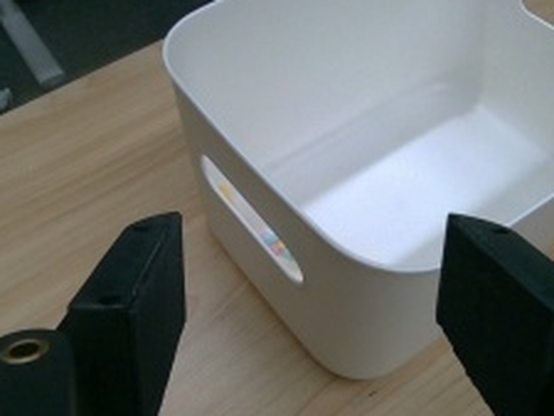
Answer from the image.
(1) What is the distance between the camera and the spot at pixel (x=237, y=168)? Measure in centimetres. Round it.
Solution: 23cm
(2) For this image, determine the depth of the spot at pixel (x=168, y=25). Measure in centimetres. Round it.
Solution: 155cm
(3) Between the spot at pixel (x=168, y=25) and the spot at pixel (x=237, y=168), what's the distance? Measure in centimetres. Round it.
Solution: 145cm
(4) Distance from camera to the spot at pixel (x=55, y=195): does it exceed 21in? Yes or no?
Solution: No
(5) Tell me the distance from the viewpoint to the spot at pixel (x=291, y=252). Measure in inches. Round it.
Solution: 9in
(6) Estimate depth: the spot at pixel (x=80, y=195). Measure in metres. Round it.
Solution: 0.39m
